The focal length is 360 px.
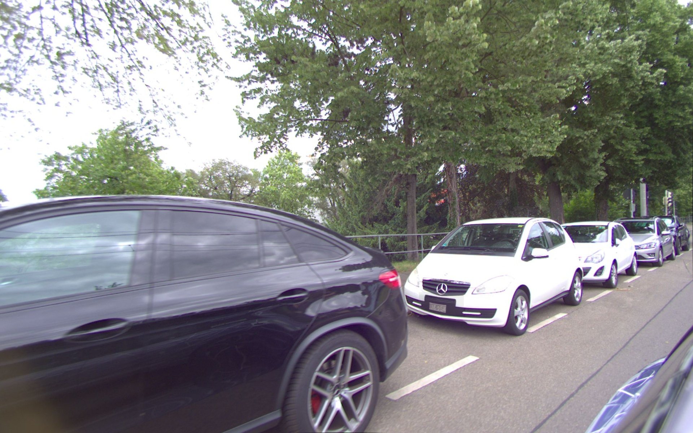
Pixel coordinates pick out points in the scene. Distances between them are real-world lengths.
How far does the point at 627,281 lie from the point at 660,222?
554 centimetres

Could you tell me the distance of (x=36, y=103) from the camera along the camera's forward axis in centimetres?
865

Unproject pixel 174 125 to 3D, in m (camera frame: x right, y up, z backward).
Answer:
(-4.33, 2.17, -9.28)

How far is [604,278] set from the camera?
795cm

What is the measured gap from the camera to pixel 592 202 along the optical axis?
93.4ft

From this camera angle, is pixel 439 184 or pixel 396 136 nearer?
pixel 396 136

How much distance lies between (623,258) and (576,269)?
8.32 feet

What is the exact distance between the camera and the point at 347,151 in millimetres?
7928

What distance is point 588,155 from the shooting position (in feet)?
58.2

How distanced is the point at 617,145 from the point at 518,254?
20124 mm

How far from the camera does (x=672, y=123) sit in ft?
62.5

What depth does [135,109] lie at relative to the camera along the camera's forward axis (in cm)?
587

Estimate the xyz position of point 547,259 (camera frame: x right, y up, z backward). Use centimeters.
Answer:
(320, -71, -557)

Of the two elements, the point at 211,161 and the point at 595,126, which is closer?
the point at 595,126

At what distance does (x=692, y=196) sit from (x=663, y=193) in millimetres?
14908

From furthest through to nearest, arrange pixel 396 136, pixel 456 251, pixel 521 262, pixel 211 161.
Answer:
pixel 211 161 → pixel 396 136 → pixel 456 251 → pixel 521 262

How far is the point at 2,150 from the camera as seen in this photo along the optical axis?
8.47 meters

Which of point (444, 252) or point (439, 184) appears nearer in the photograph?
point (444, 252)

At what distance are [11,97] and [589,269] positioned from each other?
13.9 metres

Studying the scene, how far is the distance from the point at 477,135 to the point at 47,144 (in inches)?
420

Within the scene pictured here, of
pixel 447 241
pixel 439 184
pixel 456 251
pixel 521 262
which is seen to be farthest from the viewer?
pixel 439 184

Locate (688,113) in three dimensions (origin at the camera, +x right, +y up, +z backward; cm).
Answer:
(1783, 487, -1843)

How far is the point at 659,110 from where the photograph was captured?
19.3m
